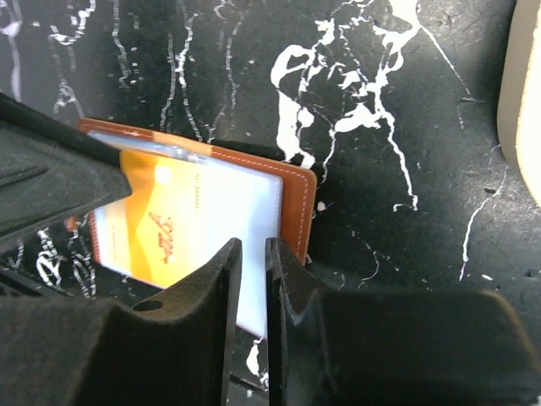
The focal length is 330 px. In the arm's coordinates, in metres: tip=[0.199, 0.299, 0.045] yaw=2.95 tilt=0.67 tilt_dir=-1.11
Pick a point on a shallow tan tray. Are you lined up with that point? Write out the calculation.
Shallow tan tray: pixel (523, 101)
Going straight down, the gripper lands at: (271, 227)
Offset right in the picture ≈ 0.084 m
Offset up in the picture ≈ 0.064 m
Picture right, in the arm's axes = (cos(yaw), sin(yaw)) = (cos(2.95), sin(2.95)) = (-0.982, 0.190)
Picture up, in the arm's axes = (-sin(yaw), cos(yaw)) = (-0.190, -0.982)
Move = offset right * picture right + offset up * picture up = 0.084 * (-0.982, 0.190) + 0.064 * (-0.190, -0.982) = (-0.095, -0.047) m
Goal = tip + move = (0.199, 0.299) + (-0.095, -0.047) = (0.104, 0.252) m
Distance to move = sqrt((-0.095)^2 + (-0.047)^2) = 0.106 m
Lined up (within 0.02 m)? 0.106 >= 0.02, so no
